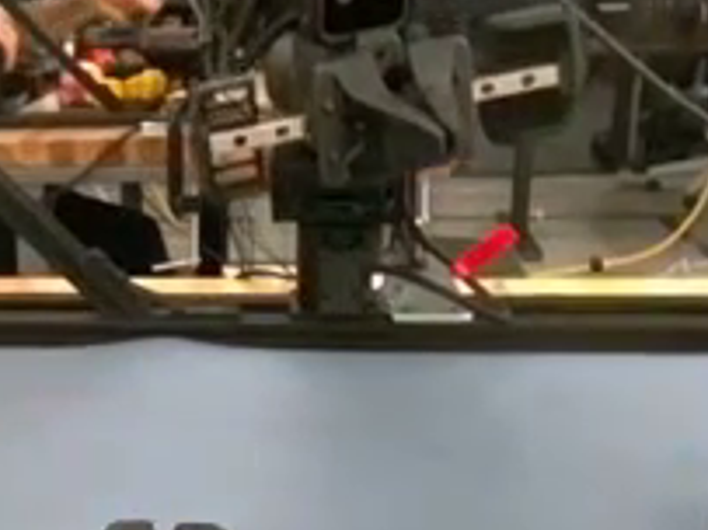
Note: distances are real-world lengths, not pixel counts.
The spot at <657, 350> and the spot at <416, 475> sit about 24.5 centimetres from each other.
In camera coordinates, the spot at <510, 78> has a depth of 60.2 centimetres.
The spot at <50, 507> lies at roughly 53.5 centimetres from the camera.
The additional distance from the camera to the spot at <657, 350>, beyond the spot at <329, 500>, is 21.4 centimetres.
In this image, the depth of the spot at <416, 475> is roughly 58.6 centimetres.
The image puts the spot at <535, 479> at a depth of 58.7 centimetres.
